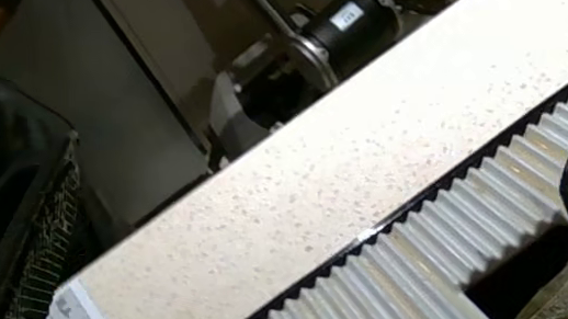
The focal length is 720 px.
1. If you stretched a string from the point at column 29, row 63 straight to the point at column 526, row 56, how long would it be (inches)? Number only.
54.4
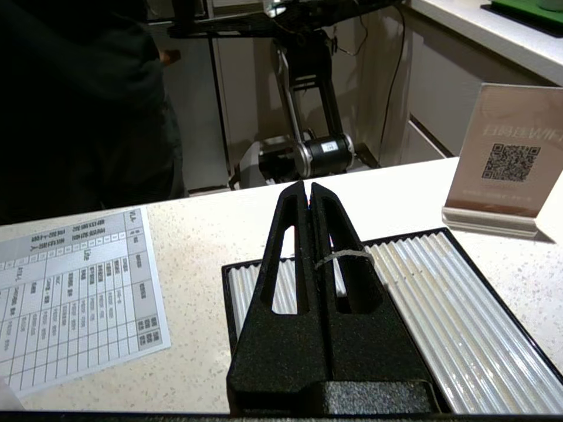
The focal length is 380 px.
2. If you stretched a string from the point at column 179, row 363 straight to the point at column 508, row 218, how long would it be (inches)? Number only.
14.8
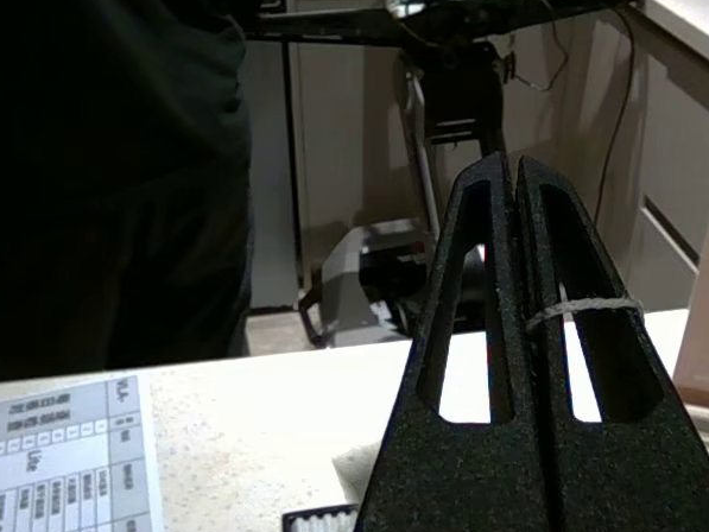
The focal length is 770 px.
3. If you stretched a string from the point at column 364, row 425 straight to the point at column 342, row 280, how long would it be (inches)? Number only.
45.0
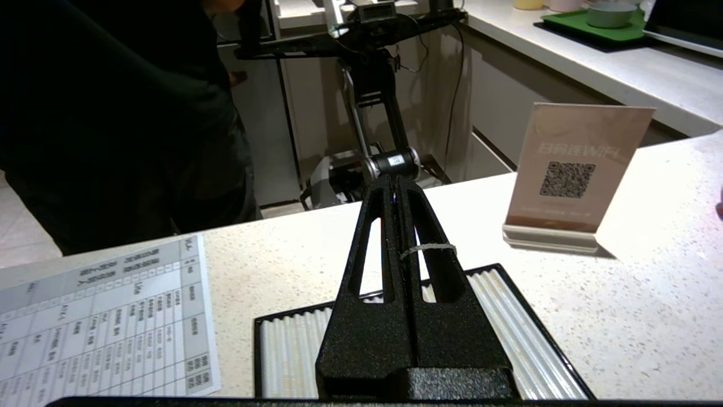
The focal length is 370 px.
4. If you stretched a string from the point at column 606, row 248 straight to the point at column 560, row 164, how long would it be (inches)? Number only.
4.6
